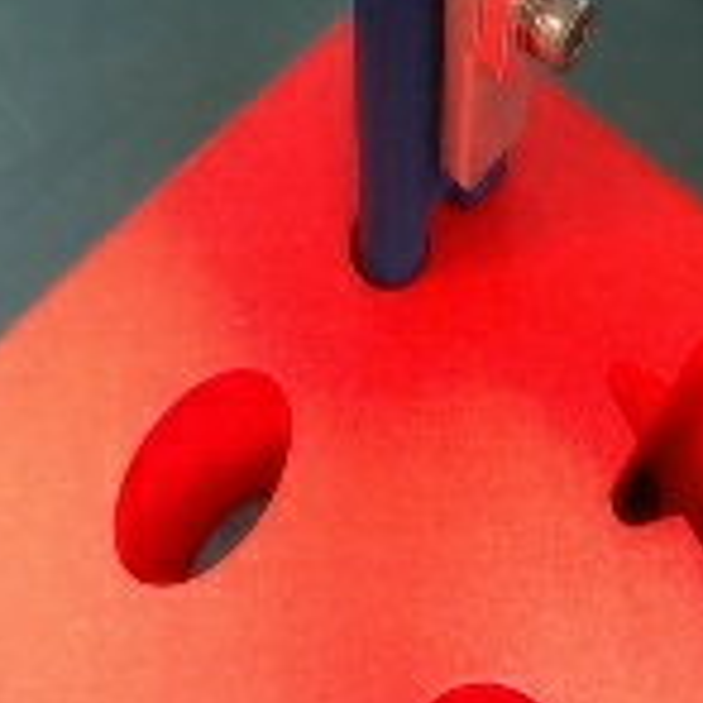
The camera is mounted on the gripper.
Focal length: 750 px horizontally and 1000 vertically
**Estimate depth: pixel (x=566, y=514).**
0.140 meters

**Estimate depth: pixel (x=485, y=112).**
0.130 meters

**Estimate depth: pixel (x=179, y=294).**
0.162 meters

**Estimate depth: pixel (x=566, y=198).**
0.168 meters

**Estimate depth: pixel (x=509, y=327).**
0.156 meters

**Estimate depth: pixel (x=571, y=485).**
0.142 meters

